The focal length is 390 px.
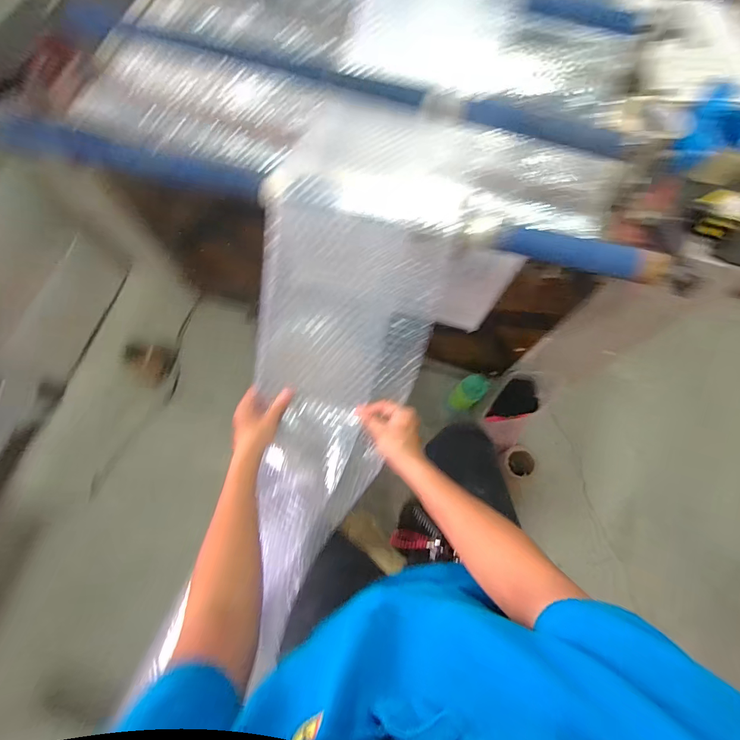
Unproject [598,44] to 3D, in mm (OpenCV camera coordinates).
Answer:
(379, -539, 651)

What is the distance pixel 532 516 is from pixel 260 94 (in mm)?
1235

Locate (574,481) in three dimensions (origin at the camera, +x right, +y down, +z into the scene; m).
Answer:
(0.602, 0.329, 1.145)

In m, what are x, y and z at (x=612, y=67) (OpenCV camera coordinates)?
(0.404, -0.504, 0.654)

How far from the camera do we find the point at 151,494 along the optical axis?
121.4 cm

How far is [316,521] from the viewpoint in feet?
1.755

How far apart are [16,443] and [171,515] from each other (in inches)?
18.43

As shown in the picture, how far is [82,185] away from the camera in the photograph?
1075mm

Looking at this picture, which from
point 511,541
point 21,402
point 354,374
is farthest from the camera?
point 21,402

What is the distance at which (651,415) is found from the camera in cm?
117.3

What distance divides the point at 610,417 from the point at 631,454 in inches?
5.00

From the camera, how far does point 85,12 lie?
62.4cm

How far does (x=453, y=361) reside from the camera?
3.311 ft

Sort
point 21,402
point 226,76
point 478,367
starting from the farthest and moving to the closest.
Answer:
point 21,402 → point 478,367 → point 226,76

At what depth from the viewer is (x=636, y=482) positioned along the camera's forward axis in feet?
3.910

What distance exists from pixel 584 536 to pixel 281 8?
1429 mm

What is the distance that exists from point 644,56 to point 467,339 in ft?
1.888

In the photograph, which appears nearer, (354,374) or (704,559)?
(354,374)

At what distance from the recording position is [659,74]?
2.154ft

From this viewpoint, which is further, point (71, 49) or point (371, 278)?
point (71, 49)

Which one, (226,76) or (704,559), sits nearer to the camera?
(226,76)

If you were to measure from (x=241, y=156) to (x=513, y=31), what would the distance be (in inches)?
20.14

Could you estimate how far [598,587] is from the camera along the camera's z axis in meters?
1.074
